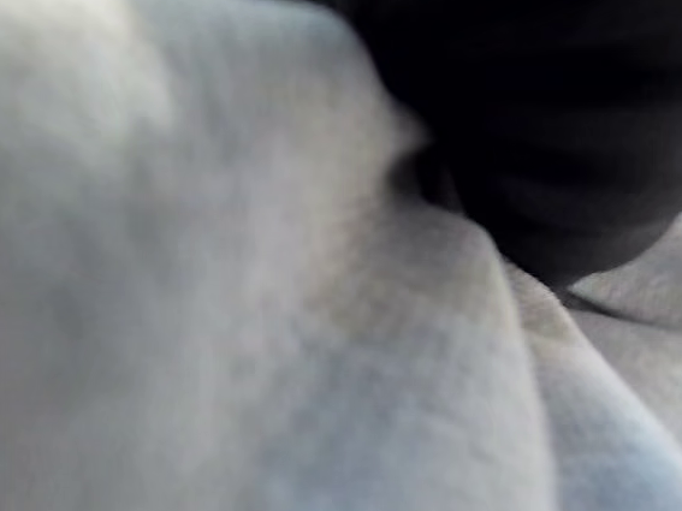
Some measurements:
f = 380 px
From the camera, how far is the point at <247, 239>? Tell me briefly.
Approximately 62 mm.
Roughly how far is the point at <183, 67> from the point at <515, 392> in the actual scene? Answer in a sentence.
That's roughly 72 mm.
From where this photo was taken, how far away is the point at <515, 392>? Answer in a sentence.
The depth is 61 mm.
The point at <241, 160> is how far from the camera? Answer in a sentence.
That's 61 mm.
What distance separates the point at <194, 493> from the camera? Tell me briefly.
Depth: 49 mm.
